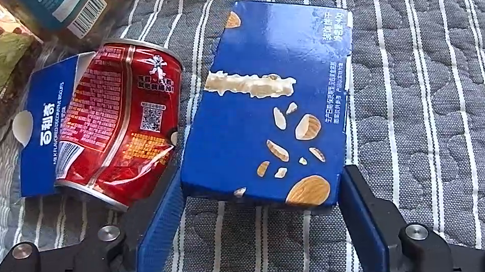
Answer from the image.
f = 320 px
Input: Is the width of the blue biscuit box near x=266, y=111 above 5 inches? Don't guess: give unknown if it isn't shown.
Output: no
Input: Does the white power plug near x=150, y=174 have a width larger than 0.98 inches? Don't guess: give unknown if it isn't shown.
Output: unknown
